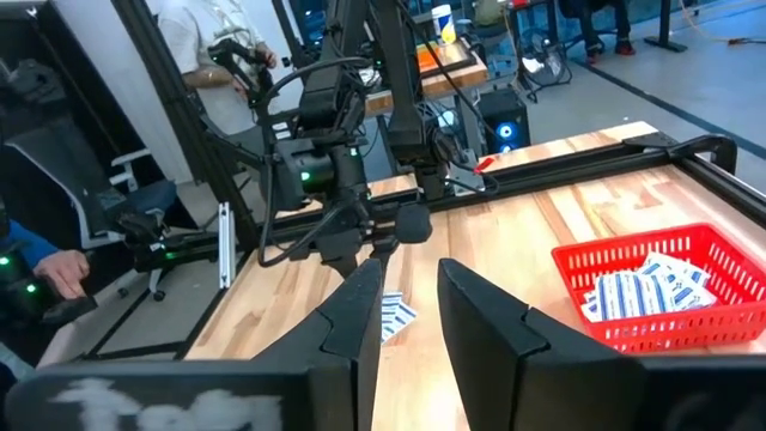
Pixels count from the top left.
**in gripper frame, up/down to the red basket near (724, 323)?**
Nudge it 0.139 m down.

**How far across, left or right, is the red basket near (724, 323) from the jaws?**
Roughly 0.270 m to the right for the red basket near (724, 323).

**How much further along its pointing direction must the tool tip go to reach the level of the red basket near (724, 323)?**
Still 0.167 m.

